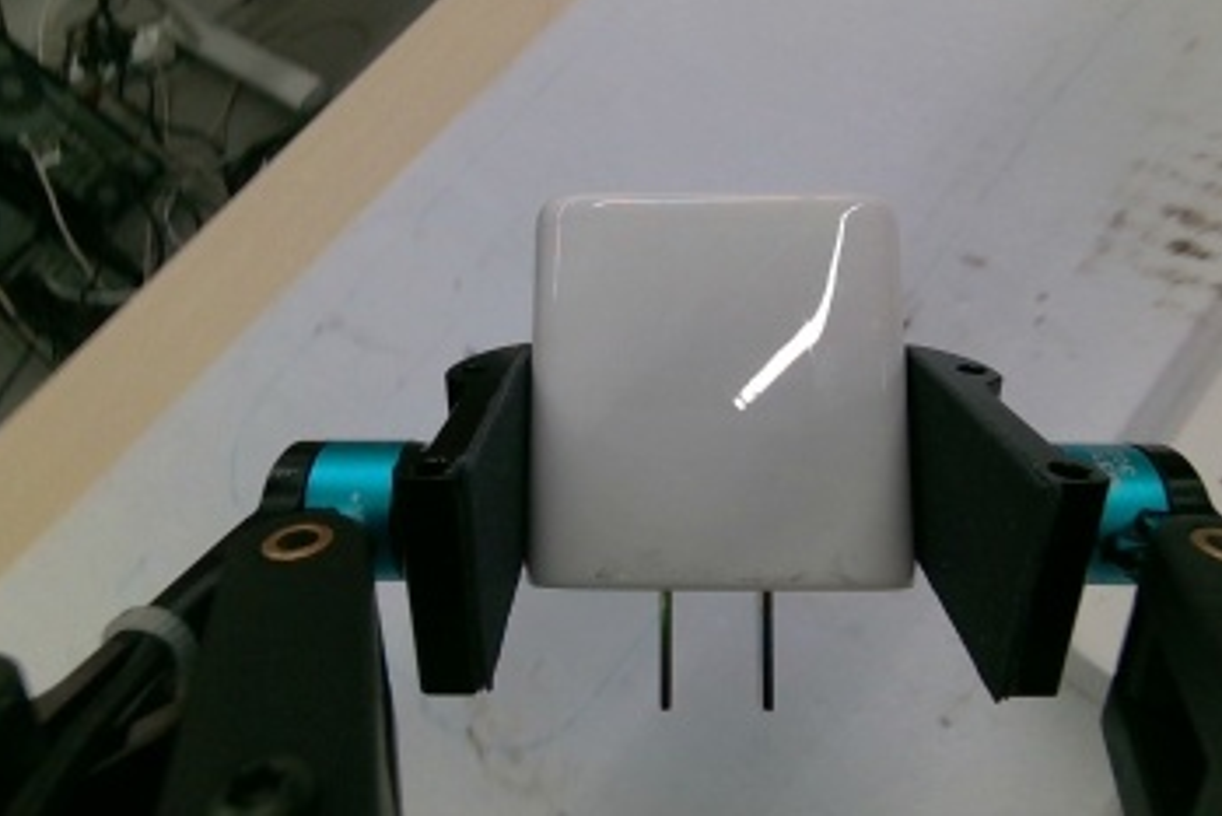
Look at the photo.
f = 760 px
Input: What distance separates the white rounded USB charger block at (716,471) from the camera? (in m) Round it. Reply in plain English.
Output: The white rounded USB charger block at (716,471) sits 0.09 meters from the camera.
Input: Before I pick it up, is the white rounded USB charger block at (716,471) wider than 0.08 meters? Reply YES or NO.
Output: NO.
